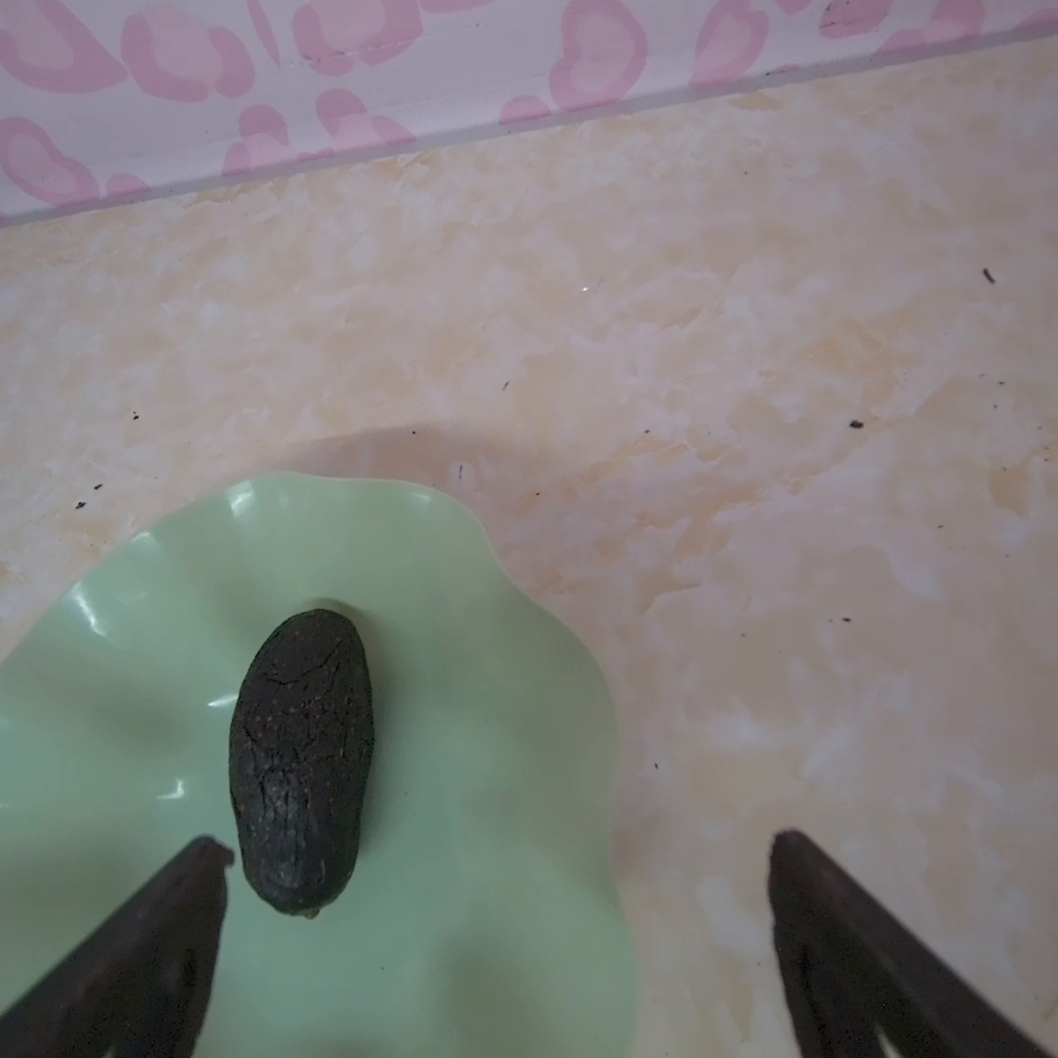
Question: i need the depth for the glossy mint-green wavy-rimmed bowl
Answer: 19.5 centimetres

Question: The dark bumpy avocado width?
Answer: 4.6 centimetres

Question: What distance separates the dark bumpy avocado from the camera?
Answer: 19.9 centimetres

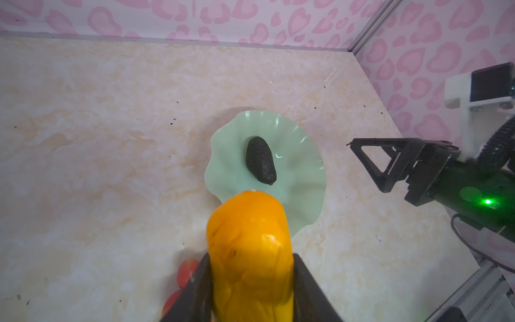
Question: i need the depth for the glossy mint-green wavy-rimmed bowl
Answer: 36.4 centimetres

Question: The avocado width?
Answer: 5.1 centimetres

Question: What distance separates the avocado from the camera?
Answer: 33.4 centimetres

